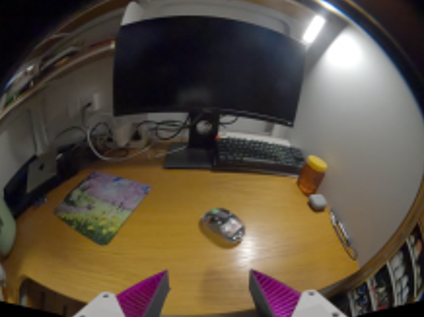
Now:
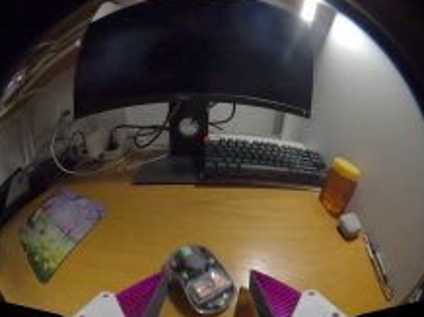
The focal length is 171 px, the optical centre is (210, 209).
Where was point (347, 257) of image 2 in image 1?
[314, 222]
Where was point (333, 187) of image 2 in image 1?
[306, 176]
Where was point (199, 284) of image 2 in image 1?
[226, 226]
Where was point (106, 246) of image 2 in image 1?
[158, 210]
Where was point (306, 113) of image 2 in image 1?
[290, 124]
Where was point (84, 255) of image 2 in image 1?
[142, 218]
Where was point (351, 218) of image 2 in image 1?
[318, 197]
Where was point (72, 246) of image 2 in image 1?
[129, 213]
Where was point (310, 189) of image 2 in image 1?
[290, 176]
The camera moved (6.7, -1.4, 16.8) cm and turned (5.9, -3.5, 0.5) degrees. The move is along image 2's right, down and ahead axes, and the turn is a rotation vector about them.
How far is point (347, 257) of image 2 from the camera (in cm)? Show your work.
In image 1: (314, 222)
Lens distortion: too large to triangulate
Estimated depth ≈ 22.8 cm
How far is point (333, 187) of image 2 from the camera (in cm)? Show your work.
In image 1: (306, 176)
Lens distortion: too large to triangulate
Estimated depth ≈ 30.5 cm
